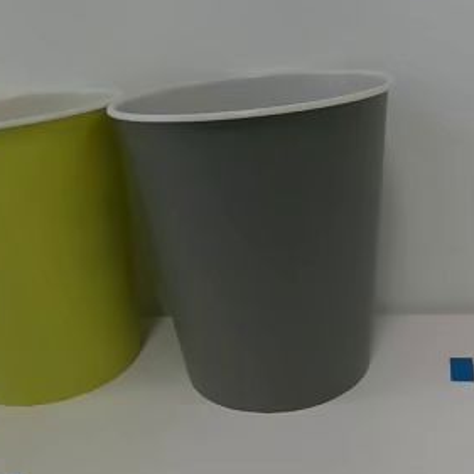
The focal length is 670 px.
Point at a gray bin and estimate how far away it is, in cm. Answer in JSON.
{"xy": [265, 226], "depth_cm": 43.7}
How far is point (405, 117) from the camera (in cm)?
57.9
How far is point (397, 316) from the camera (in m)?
0.645
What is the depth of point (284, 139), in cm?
40.6
